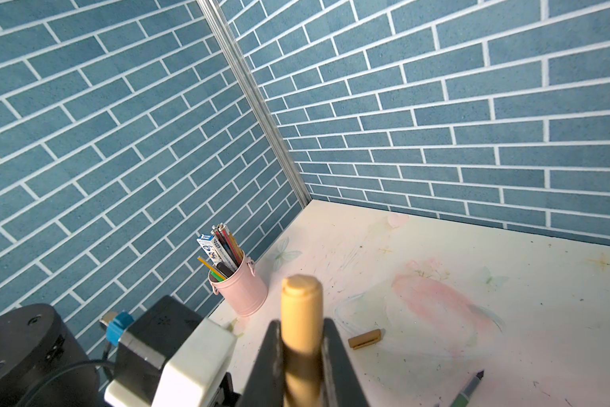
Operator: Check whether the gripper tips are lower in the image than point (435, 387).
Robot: no
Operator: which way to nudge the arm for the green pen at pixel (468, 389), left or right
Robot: right
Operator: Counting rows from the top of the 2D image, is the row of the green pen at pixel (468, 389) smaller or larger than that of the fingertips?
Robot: larger
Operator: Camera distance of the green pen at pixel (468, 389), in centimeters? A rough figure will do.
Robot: 35
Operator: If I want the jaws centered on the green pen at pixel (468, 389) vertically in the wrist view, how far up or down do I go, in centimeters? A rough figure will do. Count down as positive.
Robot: +30
